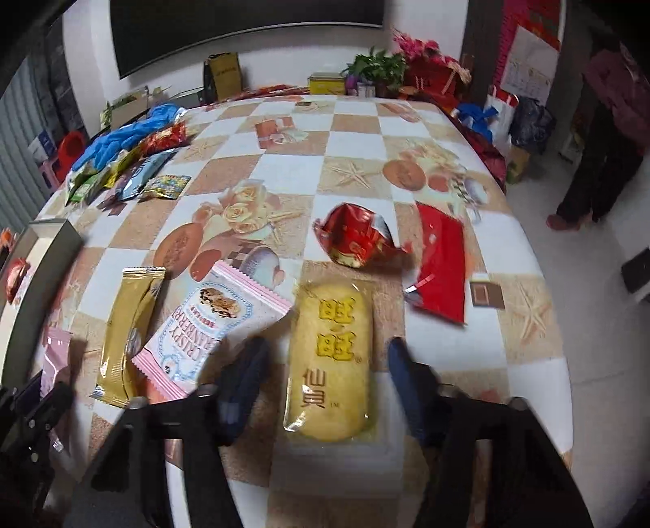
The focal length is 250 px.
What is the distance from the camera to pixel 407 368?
87mm

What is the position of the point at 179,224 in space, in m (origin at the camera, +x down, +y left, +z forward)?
(-0.042, 0.119, 0.172)

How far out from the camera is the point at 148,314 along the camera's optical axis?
0.399 ft

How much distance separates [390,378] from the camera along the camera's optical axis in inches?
4.47

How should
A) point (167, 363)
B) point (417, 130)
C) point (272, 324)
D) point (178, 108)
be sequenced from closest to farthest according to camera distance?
point (167, 363) → point (272, 324) → point (417, 130) → point (178, 108)

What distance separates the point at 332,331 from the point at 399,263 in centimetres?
6.7

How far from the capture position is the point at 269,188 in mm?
194

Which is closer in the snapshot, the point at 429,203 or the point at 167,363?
the point at 167,363

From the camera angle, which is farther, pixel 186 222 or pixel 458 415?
pixel 186 222

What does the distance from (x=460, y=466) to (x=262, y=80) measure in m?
1.715

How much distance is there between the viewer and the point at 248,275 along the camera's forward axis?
0.478 feet

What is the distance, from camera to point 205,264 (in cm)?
15.1

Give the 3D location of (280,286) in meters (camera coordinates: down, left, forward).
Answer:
(0.005, 0.028, 0.143)

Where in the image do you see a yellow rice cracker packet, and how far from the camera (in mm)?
[329,390], 98 mm

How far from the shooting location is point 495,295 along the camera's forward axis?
0.138m

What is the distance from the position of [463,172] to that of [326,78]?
1.078m

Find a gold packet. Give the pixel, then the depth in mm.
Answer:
(130, 333), 106 mm

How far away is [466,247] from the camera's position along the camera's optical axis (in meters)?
0.159

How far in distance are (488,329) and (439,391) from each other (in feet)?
0.269
